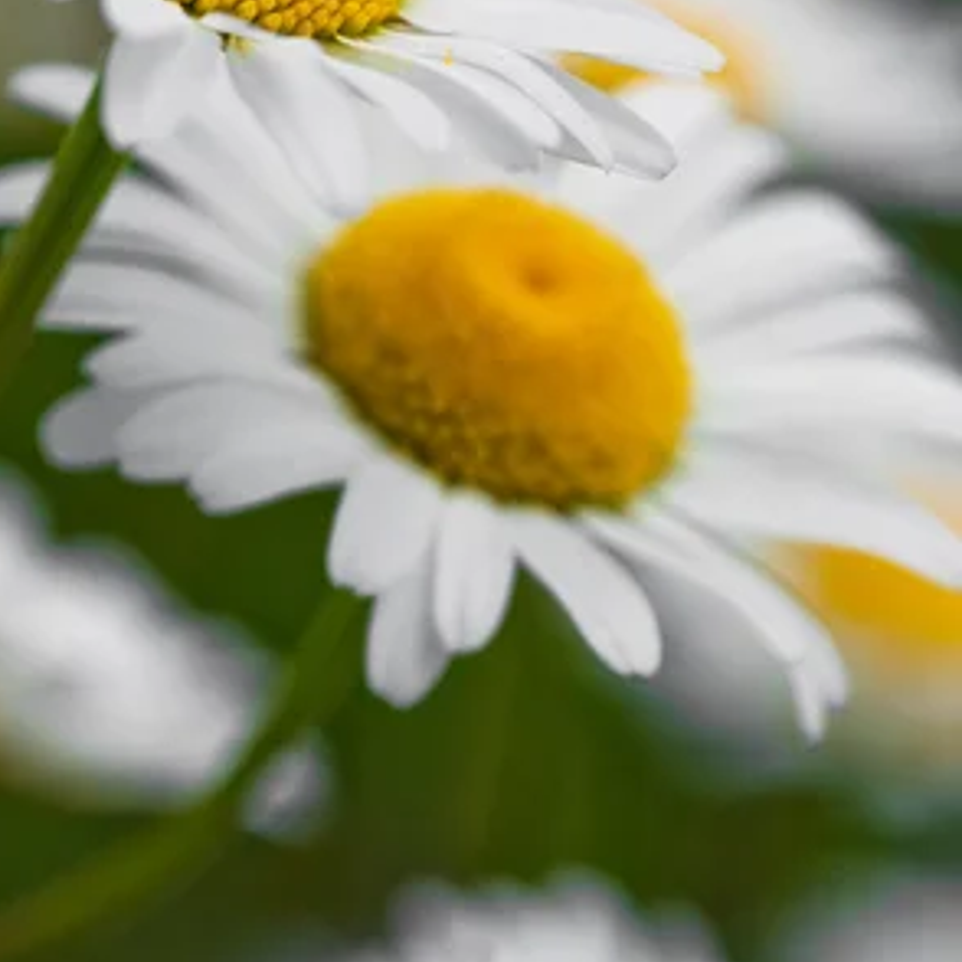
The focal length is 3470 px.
Prompt: Estimate depth: the white petal near (561, 24). Give it in meters.
Response: 0.174 meters

Prompt: whats closer to the camera the spot at pixel (400, 623) or the spot at pixel (826, 355)
Response: the spot at pixel (400, 623)

Prompt: What is the distance between the camera and the spot at pixel (541, 240)? Give it in meters.
Response: 0.200 meters

Prompt: Please report the distance between the lens and the spot at pixel (204, 227). Give it in meters.
Response: 0.198 meters

Prompt: Estimate, in the real 3D scene, the distance from the white petal near (561, 24) to the spot at pixel (541, 240). Give it in meters.
Response: 0.029 meters

Prompt: How far are the spot at pixel (400, 623) and the spot at pixel (204, 227) from each other? Give it in meters.
Response: 0.031 meters

